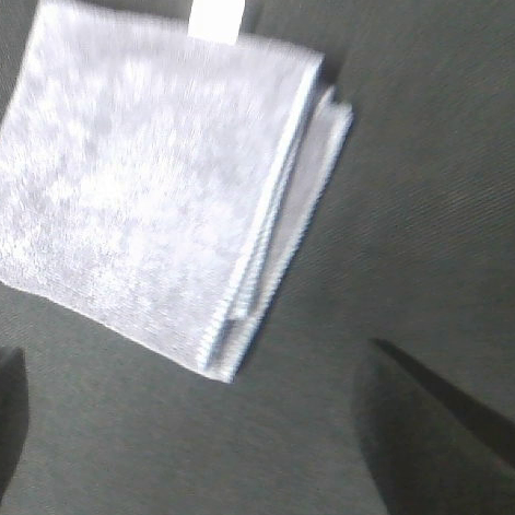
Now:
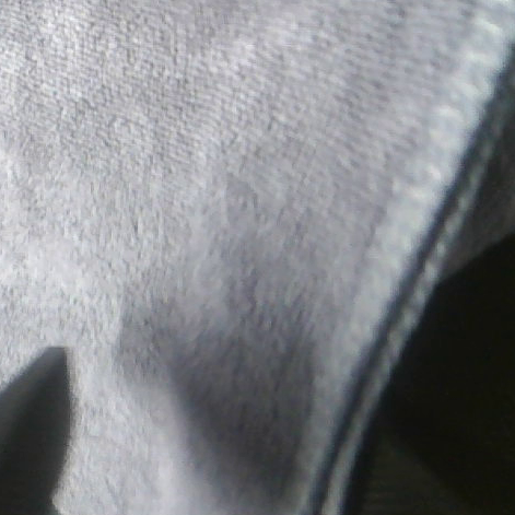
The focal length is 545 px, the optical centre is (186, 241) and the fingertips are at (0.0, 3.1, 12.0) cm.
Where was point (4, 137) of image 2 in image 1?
[83, 118]
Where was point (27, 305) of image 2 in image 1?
[79, 206]
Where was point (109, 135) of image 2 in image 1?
[151, 117]
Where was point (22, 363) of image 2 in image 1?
[70, 240]
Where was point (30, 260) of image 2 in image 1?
[83, 182]
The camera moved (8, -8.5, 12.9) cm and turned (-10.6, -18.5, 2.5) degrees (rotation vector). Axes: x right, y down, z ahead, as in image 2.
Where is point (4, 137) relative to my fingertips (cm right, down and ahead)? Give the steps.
Same point in image 1: (83, 118)
Lens distortion: small
With the camera's turn undone = (83, 118) rotated by (10.6, 18.5, -2.5) degrees = (252, 8)
Parallax in x = 252 - 4 = 248 px
Pixels from centre = 252 - 186 = 66 px
Depth = (focal length * move right - pixels from centre * move ahead) / parallax = (545 * 8 - 66 * 12.9) / 248 = (4360 - 851.4) / 248 = 3508.6 / 248 = 14.1 cm
Right of the camera = (x - centre x) * depth / focal length = (4 - 186) * 14.1 / 545 = -4.7 cm
Down from the camera = (y - centre y) * depth / focal length = (137 - 241) * 14.1 / 545 = -2.7 cm
Offset = (right, down, depth) - fingertips = (-4.7, -2.7, 14.1) - (0.0, 3.1, 12.0) = (-4.7, -5.8, 2.1) cm
Would closing now pinch that exact spot? no
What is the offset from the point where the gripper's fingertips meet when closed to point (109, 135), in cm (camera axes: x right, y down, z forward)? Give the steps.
Same point in image 1: (151, 117)
Lens distortion: small
With the camera's turn undone = (151, 117) rotated by (10.6, 18.5, -2.5) degrees = (326, -4)
Parallax in x = 326 - 109 = 217 px
Pixels from centre = 326 - 186 = 140 px
Depth = (focal length * move right - pixels from centre * move ahead) / parallax = (545 * 8 - 140 * 12.9) / 217 = (4360 - 1806) / 217 = 2554 / 217 = 11.8 cm
Right of the camera = (x - centre x) * depth / focal length = (109 - 186) * 11.8 / 545 = -1.7 cm
Down from the camera = (y - centre y) * depth / focal length = (135 - 241) * 11.8 / 545 = -2.3 cm
Offset = (right, down, depth) - fingertips = (-1.7, -2.3, 11.8) - (0.0, 3.1, 12.0) = (-1.7, -5.4, -0.2) cm
Would closing now pinch that exact spot? no
